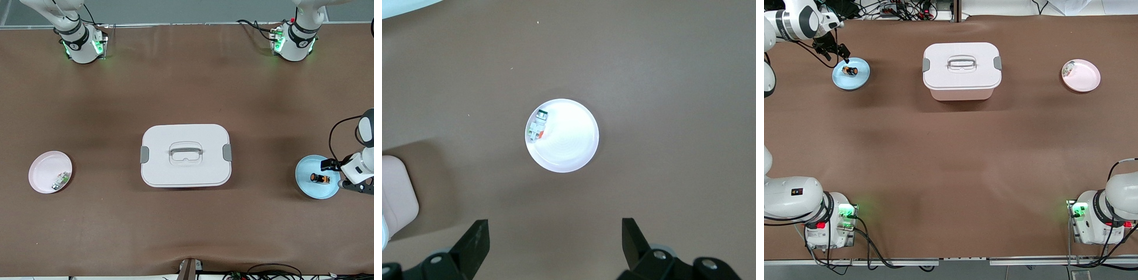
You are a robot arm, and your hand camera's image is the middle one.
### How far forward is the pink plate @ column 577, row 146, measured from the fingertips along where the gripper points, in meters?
0.409 m more.

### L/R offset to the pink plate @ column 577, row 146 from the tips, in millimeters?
Probably 34 mm to the right.

